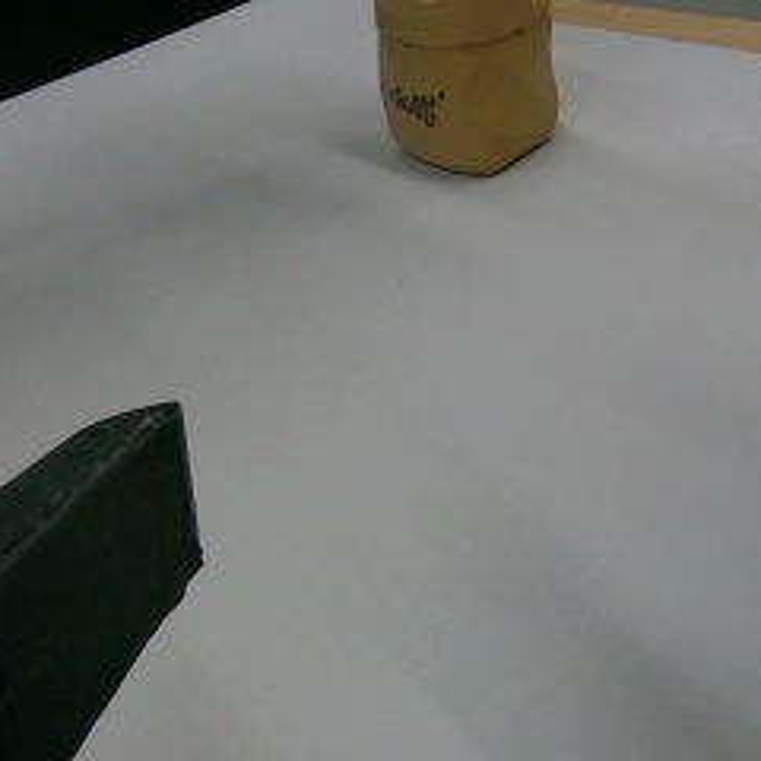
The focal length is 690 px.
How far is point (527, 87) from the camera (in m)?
0.29
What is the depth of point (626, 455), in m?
0.19
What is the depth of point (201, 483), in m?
0.21
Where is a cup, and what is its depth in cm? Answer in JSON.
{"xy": [461, 84], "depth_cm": 28.4}
